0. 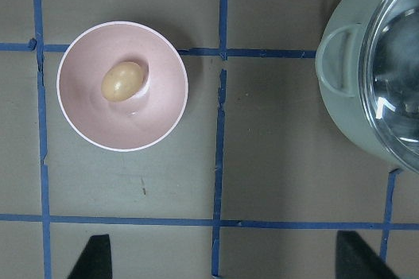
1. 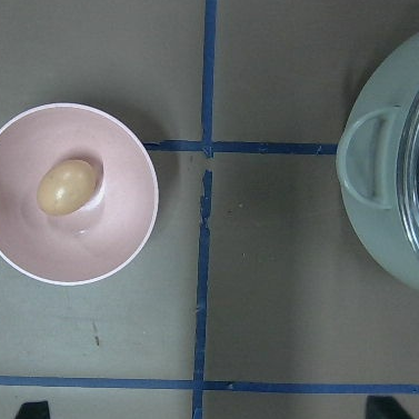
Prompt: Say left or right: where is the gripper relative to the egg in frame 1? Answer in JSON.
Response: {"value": "right"}

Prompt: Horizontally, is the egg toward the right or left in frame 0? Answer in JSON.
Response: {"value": "left"}

